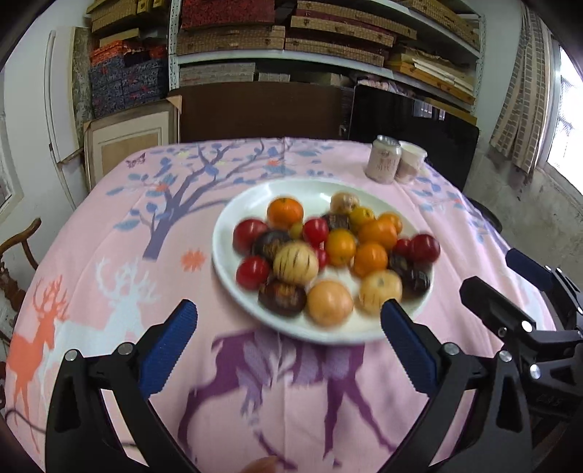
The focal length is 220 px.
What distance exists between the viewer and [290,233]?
0.844 ft

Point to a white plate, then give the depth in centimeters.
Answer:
(251, 196), 29.6 centimeters

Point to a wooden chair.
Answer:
[22, 237]

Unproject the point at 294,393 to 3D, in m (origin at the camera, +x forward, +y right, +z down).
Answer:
(0.151, 0.005, 0.125)

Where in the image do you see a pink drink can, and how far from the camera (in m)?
[386,159], 0.402 m

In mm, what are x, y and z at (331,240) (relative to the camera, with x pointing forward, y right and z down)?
(238, 46, 1)

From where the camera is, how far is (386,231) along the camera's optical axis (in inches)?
9.29

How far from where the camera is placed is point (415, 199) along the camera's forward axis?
39.8 centimetres

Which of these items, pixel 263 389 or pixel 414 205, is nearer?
pixel 263 389

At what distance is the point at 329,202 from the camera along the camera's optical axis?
13.07 inches

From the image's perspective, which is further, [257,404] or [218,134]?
[218,134]

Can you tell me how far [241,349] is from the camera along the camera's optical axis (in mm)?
177

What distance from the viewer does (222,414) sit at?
0.131 m

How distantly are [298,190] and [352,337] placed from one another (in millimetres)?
233

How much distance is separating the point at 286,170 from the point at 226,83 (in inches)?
32.24

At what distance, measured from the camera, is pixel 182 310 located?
9.4 cm

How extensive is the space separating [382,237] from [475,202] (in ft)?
5.050

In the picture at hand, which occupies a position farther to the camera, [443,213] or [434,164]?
[434,164]

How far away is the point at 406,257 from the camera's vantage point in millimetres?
231

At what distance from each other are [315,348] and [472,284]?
0.141 meters

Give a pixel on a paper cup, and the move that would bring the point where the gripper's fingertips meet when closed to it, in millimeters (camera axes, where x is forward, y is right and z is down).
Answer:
(411,160), offset (278, 266, -206)
